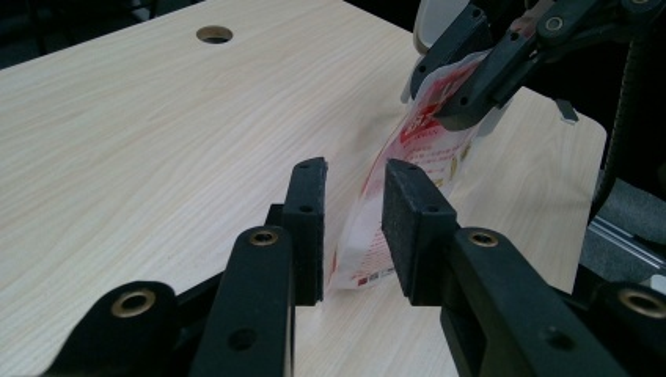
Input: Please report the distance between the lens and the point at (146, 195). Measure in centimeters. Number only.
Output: 29.5
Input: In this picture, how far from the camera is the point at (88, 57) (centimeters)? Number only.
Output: 39.8
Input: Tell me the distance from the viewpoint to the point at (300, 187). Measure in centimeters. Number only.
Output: 9.4
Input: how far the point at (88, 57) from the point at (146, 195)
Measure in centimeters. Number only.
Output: 22.9
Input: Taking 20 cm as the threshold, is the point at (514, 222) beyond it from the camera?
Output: yes
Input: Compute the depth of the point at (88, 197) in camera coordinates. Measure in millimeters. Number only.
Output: 285
